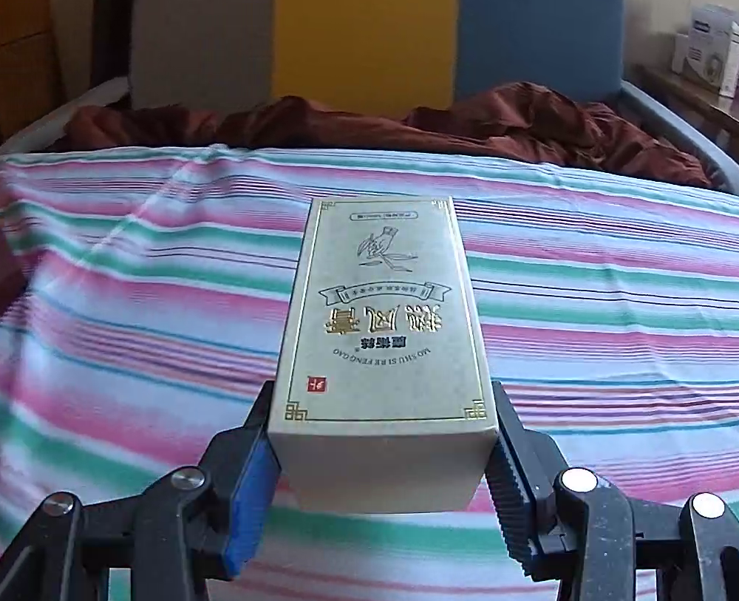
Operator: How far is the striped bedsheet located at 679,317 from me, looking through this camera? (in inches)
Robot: 9.5 in
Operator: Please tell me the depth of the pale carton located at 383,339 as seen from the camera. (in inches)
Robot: 4.4 in
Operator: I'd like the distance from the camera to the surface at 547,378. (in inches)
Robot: 8.2 in
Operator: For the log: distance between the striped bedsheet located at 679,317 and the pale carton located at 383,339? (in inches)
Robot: 9.2 in
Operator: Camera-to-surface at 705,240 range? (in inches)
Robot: 12.3 in
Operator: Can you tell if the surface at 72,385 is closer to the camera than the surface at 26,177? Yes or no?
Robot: Yes
